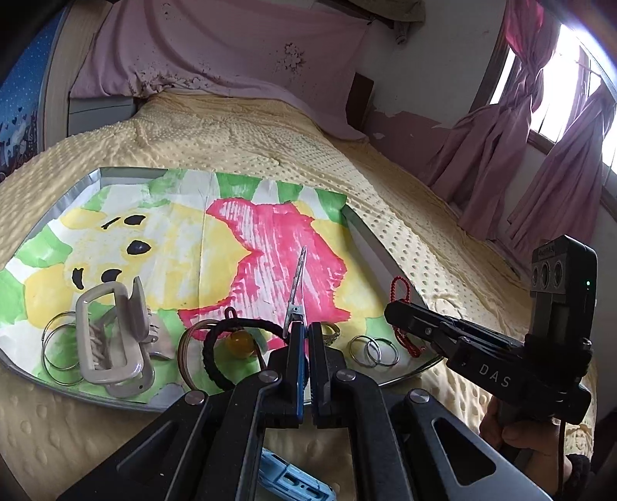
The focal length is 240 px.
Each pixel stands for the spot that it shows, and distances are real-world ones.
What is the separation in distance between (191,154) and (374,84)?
1.705 meters

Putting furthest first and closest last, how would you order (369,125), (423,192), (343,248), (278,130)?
1. (369,125)
2. (423,192)
3. (278,130)
4. (343,248)

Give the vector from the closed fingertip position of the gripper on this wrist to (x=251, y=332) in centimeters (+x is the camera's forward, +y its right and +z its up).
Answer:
(0.7, -3.2, -0.3)

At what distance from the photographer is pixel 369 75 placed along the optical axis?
1.270 metres

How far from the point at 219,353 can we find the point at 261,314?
46mm

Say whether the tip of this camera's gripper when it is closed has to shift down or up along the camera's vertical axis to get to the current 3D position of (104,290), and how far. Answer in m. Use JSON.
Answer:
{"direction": "up", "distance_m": 0.022}

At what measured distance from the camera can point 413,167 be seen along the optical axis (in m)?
1.160

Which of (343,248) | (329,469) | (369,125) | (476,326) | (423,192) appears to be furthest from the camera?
(369,125)

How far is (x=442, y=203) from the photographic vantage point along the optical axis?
881 mm

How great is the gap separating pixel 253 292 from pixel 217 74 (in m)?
1.286

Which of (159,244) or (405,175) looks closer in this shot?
(159,244)

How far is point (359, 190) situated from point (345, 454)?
19.12 inches

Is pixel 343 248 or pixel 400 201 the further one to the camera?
pixel 400 201

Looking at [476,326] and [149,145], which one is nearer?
[476,326]

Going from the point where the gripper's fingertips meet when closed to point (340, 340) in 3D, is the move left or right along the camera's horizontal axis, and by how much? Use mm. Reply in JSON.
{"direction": "right", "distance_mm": 28}

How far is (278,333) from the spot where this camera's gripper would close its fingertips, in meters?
0.015

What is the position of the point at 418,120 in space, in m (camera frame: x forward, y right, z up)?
(1.095, 0.676, 0.882)

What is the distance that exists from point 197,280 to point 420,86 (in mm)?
1638

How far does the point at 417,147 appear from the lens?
1.123m

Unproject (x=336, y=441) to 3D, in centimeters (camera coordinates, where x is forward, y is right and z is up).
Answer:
(11.8, 1.9, -10.6)

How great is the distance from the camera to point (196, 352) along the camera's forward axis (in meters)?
0.131

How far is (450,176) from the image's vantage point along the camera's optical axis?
0.857 meters

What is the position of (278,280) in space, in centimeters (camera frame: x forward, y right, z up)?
(20.9, -2.3, -1.0)

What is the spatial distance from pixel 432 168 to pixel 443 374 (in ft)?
3.585

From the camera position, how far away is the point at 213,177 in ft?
0.835

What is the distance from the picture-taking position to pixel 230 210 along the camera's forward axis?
257mm

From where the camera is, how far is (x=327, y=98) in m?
1.295
